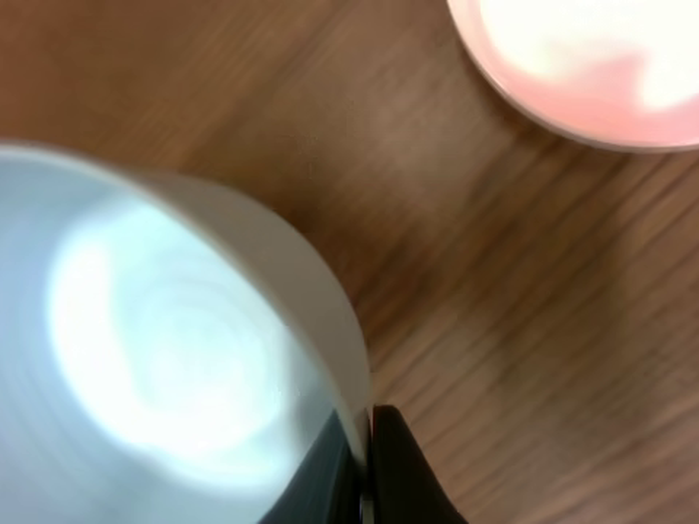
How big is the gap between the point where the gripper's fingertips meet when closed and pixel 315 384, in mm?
39

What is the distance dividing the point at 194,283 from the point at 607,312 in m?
0.143

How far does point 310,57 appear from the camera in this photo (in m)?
0.177

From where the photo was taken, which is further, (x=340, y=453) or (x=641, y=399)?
(x=641, y=399)

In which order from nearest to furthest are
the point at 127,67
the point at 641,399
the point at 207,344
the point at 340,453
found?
the point at 340,453
the point at 207,344
the point at 641,399
the point at 127,67

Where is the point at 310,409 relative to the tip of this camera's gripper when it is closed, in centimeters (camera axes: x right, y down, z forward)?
(-1.3, 0.7, 3.8)

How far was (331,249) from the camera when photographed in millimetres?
189

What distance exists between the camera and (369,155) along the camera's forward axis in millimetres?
179

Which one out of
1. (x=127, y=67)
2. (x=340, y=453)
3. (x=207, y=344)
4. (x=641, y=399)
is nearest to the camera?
(x=340, y=453)

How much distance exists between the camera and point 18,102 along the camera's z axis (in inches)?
8.25

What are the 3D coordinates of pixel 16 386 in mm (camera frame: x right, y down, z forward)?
(-93, 35, 134)

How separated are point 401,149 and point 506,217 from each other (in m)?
0.046

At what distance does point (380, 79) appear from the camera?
17.3 centimetres

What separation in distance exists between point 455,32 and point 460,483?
177mm

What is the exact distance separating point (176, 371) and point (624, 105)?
16.7 cm

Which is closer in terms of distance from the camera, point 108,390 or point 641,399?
point 108,390

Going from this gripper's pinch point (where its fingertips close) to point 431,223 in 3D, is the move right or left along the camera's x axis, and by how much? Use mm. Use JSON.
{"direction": "right", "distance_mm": 29}

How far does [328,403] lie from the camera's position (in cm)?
13.1

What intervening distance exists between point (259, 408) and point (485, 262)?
9.6cm

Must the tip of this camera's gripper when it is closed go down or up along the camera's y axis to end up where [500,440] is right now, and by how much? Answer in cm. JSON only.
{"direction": "down", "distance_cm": 3.7}

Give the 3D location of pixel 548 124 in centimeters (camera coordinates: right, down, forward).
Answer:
(6.5, -4.5, 15.2)

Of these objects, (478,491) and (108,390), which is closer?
(108,390)

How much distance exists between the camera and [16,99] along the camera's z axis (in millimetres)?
210

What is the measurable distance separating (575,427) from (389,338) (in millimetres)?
80

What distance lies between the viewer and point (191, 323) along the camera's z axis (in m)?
0.138

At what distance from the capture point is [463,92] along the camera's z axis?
0.167 meters

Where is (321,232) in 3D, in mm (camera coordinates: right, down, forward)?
(-11, -12, 188)
